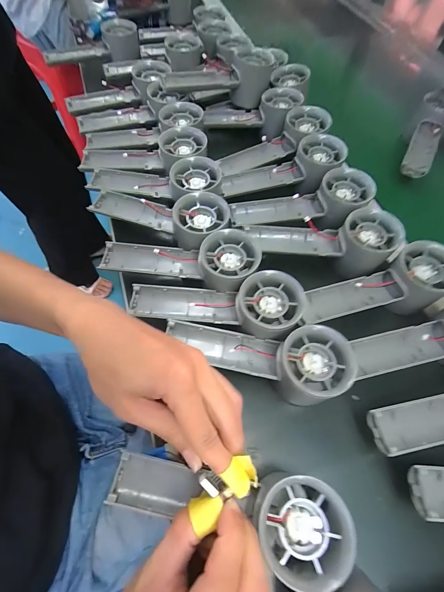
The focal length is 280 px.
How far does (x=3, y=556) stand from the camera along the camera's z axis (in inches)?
9.95

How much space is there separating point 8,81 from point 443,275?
0.89 m

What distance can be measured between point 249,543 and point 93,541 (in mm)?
256

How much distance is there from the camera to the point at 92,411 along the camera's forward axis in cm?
38.2

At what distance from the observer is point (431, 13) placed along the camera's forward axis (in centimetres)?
92.1

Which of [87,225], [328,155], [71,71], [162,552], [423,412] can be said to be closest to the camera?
[162,552]

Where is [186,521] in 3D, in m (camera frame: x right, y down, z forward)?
(-0.022, 0.139, 0.167)

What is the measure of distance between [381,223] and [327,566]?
29.8 centimetres

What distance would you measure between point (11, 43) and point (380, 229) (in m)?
0.81

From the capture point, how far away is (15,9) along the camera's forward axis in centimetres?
94.8

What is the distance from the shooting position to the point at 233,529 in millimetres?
154

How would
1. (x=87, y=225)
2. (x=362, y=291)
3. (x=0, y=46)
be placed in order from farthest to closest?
(x=87, y=225) > (x=0, y=46) > (x=362, y=291)

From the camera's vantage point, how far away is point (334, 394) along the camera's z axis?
0.686ft

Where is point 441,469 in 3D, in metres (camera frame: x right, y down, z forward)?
(0.165, 0.132, 0.211)

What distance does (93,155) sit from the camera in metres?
0.36

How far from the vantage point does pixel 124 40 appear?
1.530ft

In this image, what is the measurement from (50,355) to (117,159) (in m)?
0.30

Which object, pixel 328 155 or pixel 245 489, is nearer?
pixel 245 489

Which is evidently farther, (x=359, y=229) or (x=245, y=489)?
(x=359, y=229)

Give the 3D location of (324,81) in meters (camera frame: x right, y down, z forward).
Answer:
(0.276, -0.581, 0.795)

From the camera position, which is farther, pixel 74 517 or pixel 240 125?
pixel 240 125

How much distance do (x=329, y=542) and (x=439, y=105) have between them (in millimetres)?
560

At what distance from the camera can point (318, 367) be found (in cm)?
22.8
